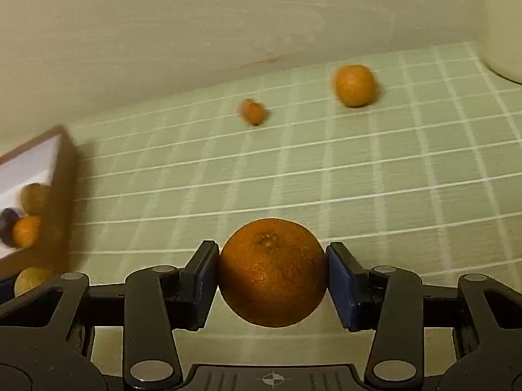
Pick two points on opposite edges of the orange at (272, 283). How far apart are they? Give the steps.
Physical span ~ 3.6 cm
Edges: (272, 218), (272, 327)
Apparent span = 327 - 218 = 109 px
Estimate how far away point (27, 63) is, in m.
0.520
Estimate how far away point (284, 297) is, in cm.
11.8
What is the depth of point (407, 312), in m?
0.077
